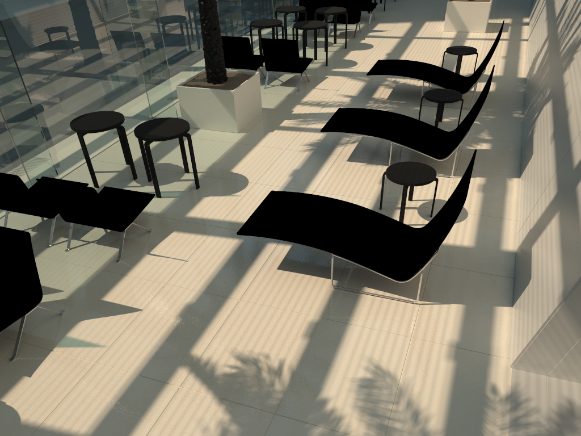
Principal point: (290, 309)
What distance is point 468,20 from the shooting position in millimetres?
12029

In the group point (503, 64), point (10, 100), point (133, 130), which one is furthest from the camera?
point (503, 64)

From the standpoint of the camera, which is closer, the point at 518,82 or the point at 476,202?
the point at 476,202

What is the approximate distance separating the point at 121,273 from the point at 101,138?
3388 millimetres

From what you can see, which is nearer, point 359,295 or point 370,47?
point 359,295

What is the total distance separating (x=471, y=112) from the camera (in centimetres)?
651

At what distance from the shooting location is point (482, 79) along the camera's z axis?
9.45 m

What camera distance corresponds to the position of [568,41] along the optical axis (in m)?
6.70

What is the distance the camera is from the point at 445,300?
15.2 ft

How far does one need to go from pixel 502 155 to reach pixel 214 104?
4353 mm

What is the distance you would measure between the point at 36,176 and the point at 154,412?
4.17m

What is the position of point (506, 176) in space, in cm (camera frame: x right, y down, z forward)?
(281, -174, 645)

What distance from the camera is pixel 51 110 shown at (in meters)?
6.50

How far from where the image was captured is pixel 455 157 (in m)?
6.28

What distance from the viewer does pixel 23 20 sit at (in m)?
5.85

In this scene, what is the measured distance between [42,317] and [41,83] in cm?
344

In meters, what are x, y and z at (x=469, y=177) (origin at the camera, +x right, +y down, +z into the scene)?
(1.45, -1.08, 4.01)

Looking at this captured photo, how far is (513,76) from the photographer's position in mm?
9513

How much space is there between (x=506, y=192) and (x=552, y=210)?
5.81 ft

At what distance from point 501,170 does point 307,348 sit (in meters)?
4.19

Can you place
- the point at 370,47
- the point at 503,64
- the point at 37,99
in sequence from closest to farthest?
1. the point at 37,99
2. the point at 503,64
3. the point at 370,47

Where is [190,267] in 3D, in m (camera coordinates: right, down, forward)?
(-1.05, -0.45, 5.19)

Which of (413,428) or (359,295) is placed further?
(359,295)
